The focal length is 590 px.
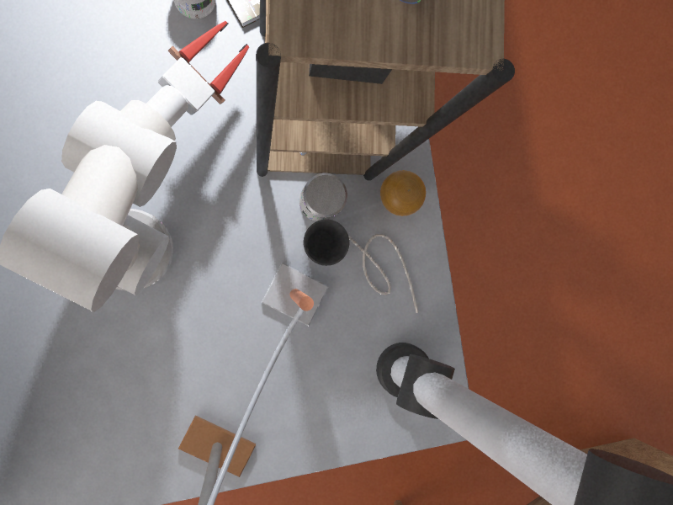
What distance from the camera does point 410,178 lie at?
1038mm

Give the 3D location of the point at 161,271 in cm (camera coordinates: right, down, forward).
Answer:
(-30.0, 3.3, 101.4)

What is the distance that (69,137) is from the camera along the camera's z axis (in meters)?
0.788

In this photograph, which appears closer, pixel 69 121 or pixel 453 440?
pixel 69 121

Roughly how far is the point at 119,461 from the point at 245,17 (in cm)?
81.6

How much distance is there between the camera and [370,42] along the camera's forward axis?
484 mm

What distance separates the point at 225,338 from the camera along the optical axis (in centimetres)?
106.0

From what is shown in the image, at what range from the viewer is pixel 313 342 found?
1.081m

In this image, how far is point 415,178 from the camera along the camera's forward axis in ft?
3.413

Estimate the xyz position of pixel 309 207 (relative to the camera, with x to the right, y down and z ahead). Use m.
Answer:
(-0.045, -0.075, 0.975)

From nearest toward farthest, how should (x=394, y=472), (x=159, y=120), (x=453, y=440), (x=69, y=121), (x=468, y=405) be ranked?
(x=468, y=405), (x=159, y=120), (x=69, y=121), (x=453, y=440), (x=394, y=472)

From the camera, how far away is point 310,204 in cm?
97.4

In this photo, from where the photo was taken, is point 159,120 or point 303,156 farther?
point 303,156

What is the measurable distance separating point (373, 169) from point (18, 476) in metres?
0.805

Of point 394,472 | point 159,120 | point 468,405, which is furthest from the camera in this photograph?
point 394,472

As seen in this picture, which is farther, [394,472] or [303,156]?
[394,472]

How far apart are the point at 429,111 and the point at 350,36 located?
0.768 feet

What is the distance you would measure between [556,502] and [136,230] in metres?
0.685

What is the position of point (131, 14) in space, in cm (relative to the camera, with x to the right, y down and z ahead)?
(-36.4, -42.3, 104.7)

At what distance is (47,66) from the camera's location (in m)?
1.027

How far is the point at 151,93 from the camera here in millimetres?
1049

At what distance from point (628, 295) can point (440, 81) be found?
3.287 ft

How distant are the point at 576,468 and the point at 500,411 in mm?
171
